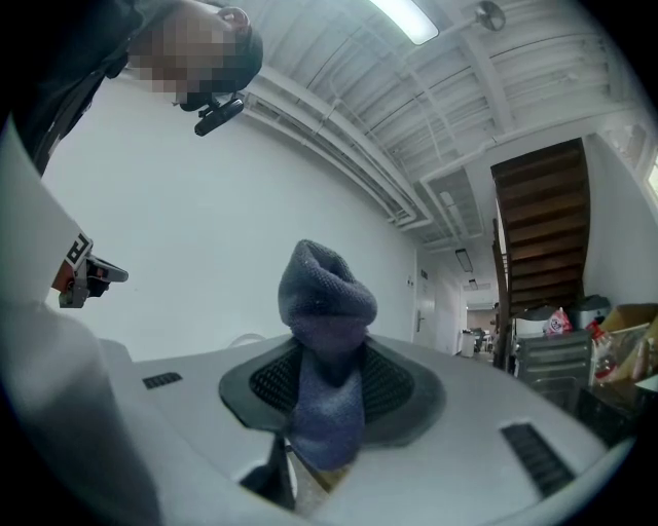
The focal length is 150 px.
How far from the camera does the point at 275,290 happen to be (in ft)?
3.162

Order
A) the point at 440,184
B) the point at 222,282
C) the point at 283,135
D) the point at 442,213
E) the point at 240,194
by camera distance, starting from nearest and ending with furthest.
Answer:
1. the point at 222,282
2. the point at 240,194
3. the point at 283,135
4. the point at 440,184
5. the point at 442,213

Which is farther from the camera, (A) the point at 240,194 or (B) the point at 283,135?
(B) the point at 283,135

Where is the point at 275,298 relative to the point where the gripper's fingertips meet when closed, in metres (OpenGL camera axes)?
(-0.374, -0.189, -0.848)

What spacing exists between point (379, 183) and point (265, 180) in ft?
3.544

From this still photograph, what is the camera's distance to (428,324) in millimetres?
2297

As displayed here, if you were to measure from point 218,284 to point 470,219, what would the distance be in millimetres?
2843

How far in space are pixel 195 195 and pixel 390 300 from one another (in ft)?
6.525

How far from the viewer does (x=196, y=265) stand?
700mm

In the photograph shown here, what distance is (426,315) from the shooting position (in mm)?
2277

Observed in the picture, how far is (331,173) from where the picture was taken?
1481 mm

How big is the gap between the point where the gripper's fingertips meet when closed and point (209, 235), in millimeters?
1002

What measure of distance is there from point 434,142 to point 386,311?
1826 millimetres

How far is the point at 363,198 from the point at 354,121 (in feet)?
2.709

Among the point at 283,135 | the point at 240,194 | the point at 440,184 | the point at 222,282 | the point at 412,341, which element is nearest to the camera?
the point at 222,282

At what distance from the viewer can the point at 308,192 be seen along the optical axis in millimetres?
1266

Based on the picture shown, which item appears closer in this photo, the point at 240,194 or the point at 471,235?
the point at 240,194

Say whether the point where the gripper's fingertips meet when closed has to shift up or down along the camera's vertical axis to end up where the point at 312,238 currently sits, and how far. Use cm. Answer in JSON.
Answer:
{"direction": "up", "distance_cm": 23.0}

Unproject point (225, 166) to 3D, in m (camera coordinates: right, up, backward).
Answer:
(-0.760, 0.665, -0.861)

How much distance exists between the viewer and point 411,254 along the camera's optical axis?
2249 millimetres

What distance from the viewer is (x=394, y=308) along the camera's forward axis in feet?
5.686

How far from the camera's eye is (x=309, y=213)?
123.5cm

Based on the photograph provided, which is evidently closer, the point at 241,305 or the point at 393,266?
the point at 241,305

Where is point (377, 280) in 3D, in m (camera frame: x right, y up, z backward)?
(0.474, -0.212, -1.621)

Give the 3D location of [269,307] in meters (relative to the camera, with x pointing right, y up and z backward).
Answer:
(-0.405, -0.296, -0.922)

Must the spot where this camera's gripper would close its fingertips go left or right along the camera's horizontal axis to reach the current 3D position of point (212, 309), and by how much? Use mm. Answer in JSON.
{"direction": "left", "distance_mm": 669}

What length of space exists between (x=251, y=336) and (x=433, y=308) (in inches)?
114.68
